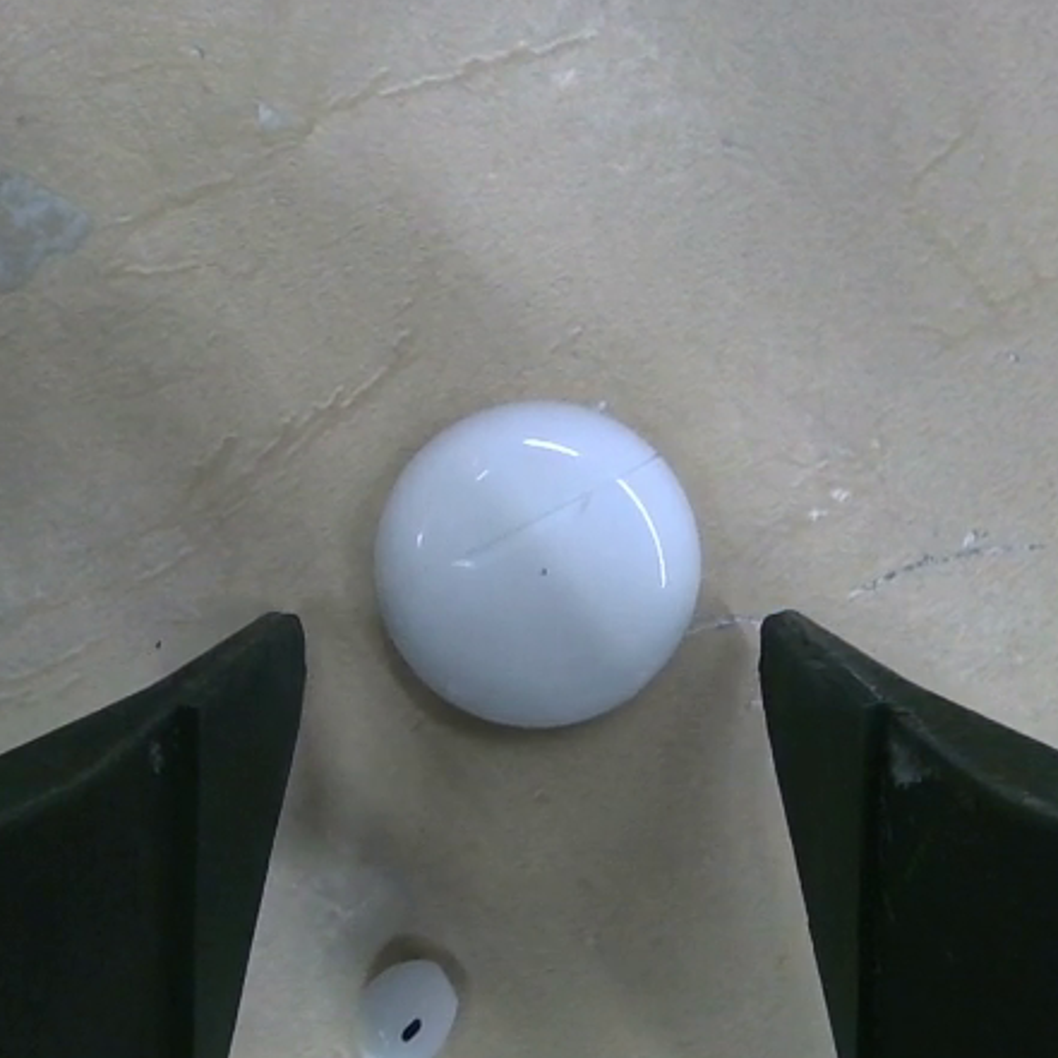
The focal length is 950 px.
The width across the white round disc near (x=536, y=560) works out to 0.051 m.
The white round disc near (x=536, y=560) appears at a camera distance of 0.142 m.
